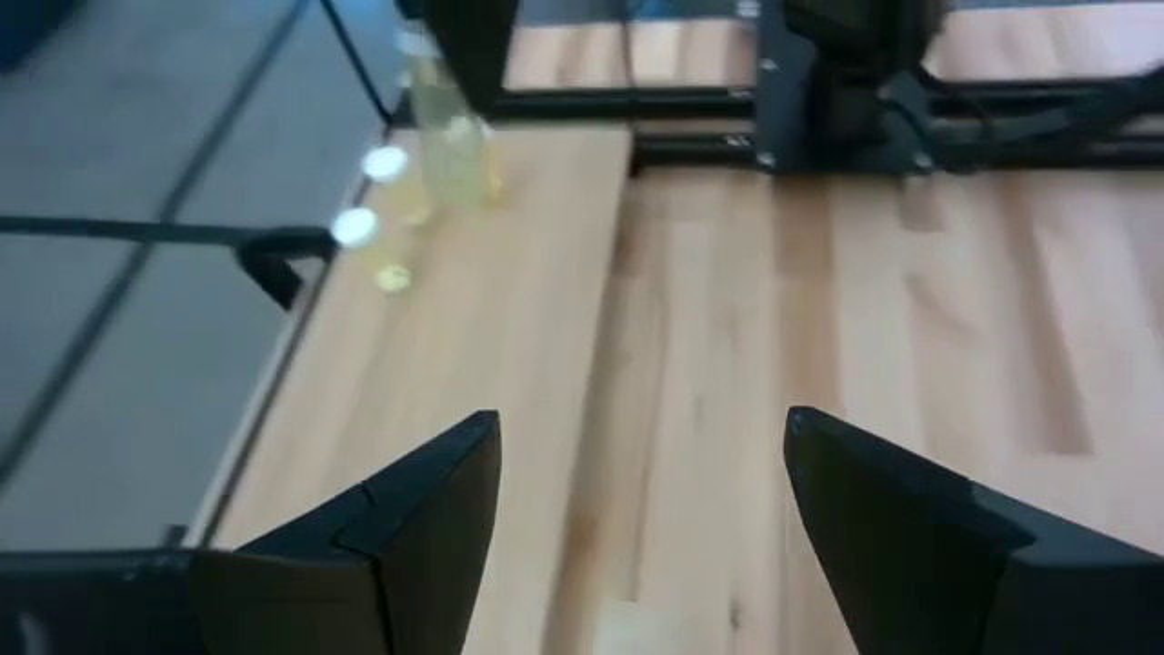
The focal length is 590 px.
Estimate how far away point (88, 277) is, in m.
1.735
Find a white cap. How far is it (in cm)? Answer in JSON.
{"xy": [357, 221], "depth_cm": 34.7}
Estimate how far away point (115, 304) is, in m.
1.663
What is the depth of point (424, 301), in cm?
38.8
